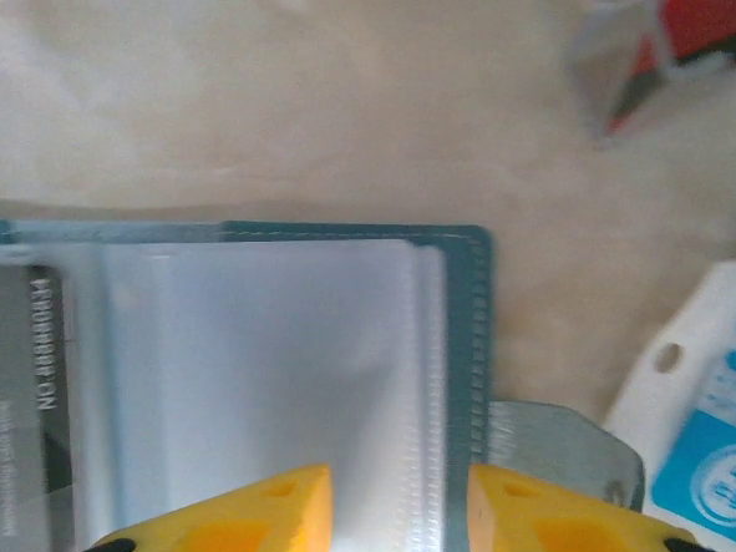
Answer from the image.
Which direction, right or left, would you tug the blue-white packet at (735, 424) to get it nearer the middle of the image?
left

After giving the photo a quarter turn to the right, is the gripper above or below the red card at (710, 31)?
above

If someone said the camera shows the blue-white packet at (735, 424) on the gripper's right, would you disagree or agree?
agree

